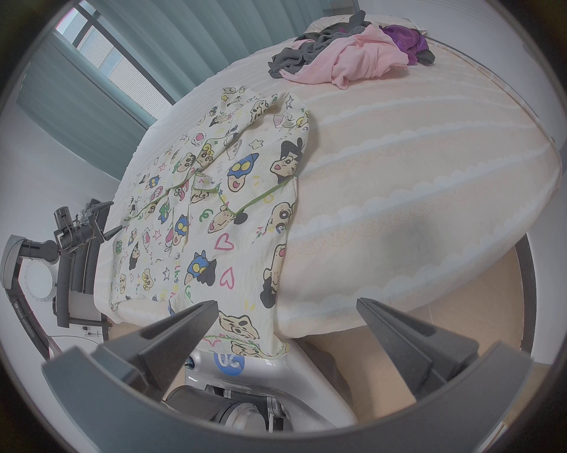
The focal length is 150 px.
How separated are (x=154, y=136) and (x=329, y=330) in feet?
3.63

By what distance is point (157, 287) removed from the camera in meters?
0.20

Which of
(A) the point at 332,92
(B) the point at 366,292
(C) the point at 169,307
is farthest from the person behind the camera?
(A) the point at 332,92

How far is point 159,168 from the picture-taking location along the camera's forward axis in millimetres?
369

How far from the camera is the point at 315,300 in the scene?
130 millimetres

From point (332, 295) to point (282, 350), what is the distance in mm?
79

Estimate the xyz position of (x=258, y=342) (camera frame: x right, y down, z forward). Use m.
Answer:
(-0.025, 0.119, 0.133)

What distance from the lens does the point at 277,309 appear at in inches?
5.40

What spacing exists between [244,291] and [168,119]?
3.576 ft

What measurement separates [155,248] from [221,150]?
0.22m

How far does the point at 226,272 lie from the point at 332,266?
0.11 m

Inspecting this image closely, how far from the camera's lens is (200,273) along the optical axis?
169 millimetres

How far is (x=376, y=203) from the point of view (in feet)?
0.44

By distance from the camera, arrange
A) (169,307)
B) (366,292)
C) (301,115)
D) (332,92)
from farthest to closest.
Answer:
1. (332,92)
2. (301,115)
3. (169,307)
4. (366,292)

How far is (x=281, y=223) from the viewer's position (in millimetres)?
153

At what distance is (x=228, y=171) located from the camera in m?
0.19

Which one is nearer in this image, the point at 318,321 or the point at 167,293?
the point at 318,321

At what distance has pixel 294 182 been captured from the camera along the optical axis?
0.17 metres

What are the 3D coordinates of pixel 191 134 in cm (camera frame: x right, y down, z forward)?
(-24.5, -24.6, 33.4)

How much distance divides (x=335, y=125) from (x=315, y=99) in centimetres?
9.2

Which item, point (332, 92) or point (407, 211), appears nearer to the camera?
point (407, 211)

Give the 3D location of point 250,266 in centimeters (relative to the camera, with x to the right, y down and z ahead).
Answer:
(-3.3, 4.0, 15.1)
